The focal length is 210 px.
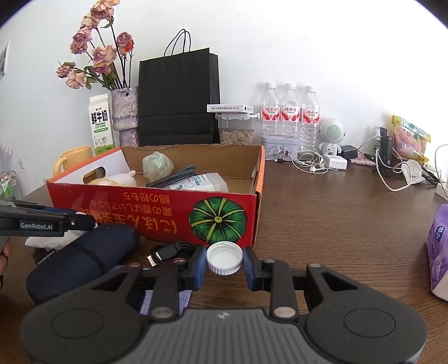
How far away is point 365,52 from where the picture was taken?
0.445 meters

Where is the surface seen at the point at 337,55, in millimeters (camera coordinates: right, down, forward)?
(371, -482, 485)

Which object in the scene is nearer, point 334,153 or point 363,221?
point 363,221

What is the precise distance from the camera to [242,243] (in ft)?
0.713

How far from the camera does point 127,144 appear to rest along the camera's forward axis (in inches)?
25.98

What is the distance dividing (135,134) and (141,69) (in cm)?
23.5

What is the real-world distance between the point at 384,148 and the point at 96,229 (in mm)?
777

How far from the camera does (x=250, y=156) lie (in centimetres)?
40.0

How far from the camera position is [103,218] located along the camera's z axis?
0.243 m

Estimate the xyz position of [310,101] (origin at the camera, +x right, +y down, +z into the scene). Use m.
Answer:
(0.265, -0.311, 0.554)

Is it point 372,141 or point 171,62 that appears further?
point 372,141

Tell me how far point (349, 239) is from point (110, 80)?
0.801 m

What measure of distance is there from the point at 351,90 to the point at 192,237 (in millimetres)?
686

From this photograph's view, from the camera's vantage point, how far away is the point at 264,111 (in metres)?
0.585

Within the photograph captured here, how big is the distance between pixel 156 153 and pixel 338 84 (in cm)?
60.2

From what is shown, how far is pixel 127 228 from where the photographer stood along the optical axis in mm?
213

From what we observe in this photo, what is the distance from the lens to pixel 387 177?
46.2 cm

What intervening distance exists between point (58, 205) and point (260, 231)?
316 millimetres

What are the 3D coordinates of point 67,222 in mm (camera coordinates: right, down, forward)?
(-154, 20, 161)

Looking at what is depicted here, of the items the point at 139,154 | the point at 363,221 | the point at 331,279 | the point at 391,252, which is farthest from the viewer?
the point at 139,154

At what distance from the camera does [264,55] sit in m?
0.545

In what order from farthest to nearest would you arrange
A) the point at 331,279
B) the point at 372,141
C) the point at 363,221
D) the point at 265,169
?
the point at 372,141 → the point at 265,169 → the point at 363,221 → the point at 331,279

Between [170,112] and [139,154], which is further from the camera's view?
[170,112]
